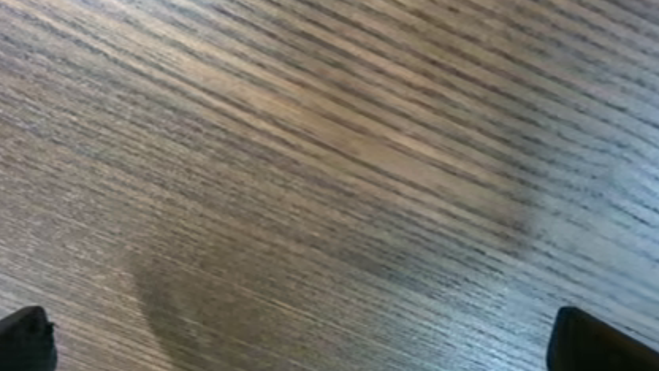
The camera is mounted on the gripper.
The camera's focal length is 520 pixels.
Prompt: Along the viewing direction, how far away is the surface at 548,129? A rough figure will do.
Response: 10 cm

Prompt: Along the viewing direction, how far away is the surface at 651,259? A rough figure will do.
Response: 11 cm

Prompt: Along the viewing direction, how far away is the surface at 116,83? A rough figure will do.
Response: 10 cm

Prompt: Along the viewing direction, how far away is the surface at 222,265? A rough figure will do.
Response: 12 cm

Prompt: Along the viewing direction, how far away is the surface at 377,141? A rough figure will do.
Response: 10 cm

